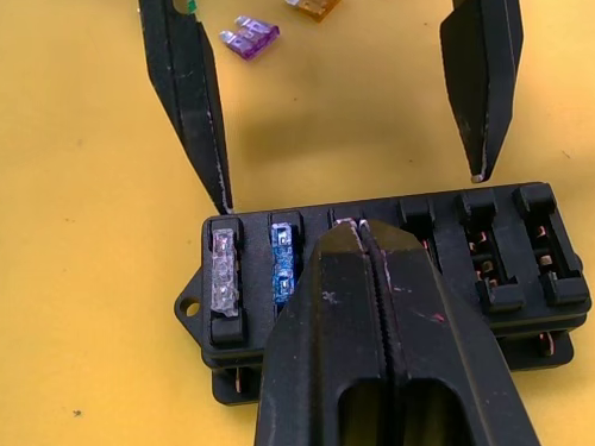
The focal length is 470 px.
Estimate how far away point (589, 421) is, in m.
0.116
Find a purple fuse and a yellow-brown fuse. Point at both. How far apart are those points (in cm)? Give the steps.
Purple fuse: pixel (248, 37), depth ≈ 17.8 cm
Yellow-brown fuse: pixel (314, 1), depth ≈ 18.5 cm
Offset across the image ≈ 3.0 cm
Depth offset = 18.5 - 17.8 = 0.7 cm
Total distance = √(offset across the image² + depth offset²) = √(3.0² + 0.7²) = 3.1 cm
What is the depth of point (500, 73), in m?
0.125
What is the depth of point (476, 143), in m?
0.131
